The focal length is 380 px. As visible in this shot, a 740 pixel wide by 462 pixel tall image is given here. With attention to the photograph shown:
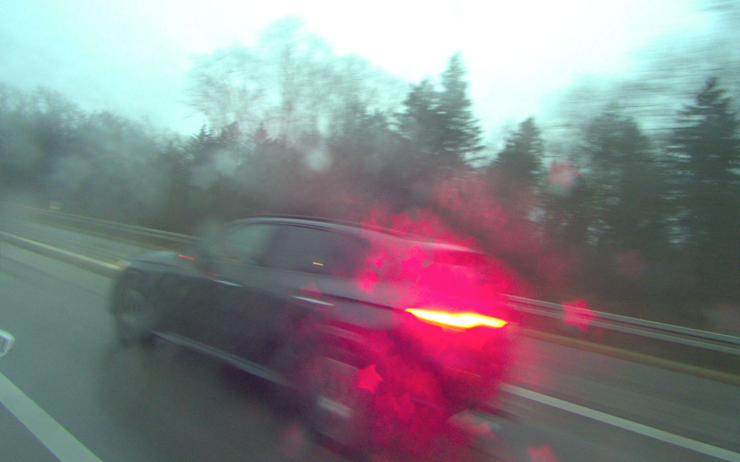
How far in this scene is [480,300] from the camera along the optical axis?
2361 mm

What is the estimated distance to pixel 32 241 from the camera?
41.3 feet

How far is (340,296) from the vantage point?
9.52 ft

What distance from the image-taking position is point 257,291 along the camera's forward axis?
306 cm

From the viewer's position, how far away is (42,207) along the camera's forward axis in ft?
71.2

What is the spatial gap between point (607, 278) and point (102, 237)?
21.4 metres

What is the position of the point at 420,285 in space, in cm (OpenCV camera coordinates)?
(31, 27, 242)

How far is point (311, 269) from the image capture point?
3464 millimetres

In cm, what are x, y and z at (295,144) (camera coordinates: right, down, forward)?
(-393, -481, 1963)

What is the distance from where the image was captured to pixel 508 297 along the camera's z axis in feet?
7.57

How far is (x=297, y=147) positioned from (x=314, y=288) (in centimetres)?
1792

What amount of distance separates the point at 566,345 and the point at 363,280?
262 inches

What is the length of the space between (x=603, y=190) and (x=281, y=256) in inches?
1280

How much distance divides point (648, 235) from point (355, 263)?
28.0m

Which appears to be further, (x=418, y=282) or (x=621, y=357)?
(x=621, y=357)

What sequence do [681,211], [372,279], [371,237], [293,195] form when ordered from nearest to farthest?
1. [371,237]
2. [372,279]
3. [681,211]
4. [293,195]

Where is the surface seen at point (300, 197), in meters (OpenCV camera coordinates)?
(-3.83, -2.30, 20.60)

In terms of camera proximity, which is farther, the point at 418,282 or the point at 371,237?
the point at 371,237

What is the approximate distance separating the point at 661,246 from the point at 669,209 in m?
10.8

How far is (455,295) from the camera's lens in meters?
2.18

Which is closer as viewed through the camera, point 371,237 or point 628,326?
point 371,237

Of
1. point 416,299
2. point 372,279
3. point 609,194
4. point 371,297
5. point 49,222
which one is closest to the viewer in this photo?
point 416,299

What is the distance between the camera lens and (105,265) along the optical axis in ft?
32.3
